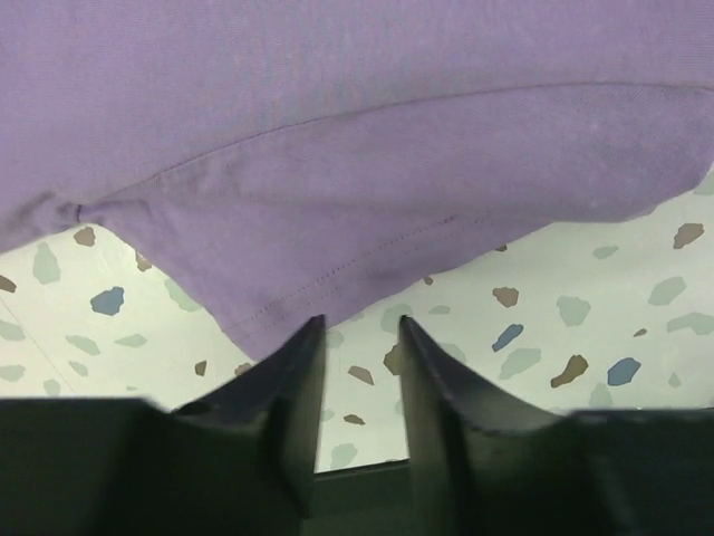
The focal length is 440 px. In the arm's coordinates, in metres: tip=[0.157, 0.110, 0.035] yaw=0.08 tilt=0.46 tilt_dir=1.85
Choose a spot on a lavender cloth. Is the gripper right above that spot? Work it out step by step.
Lavender cloth: pixel (304, 156)
Where the gripper would land: (369, 288)
Gap right in the image ~ -0.022 m
Gap up in the image ~ 0.053 m
Image right, in the arm's axes = (cos(yaw), sin(yaw)) = (cos(0.08), sin(0.08)) = (0.997, 0.080)
Image up, in the arm's axes = (-sin(yaw), cos(yaw)) = (-0.080, 0.997)
Move = gap right * image right + gap up * image up = -0.022 * (0.997, 0.080) + 0.053 * (-0.080, 0.997) = (-0.026, 0.051) m
Target = tip + move = (0.157, 0.110) + (-0.026, 0.051) = (0.131, 0.161) m
Distance to move = sqrt((-0.026)**2 + 0.051**2) = 0.057 m
Lined up (within 0.02 m)? 0.057 >= 0.02, so no
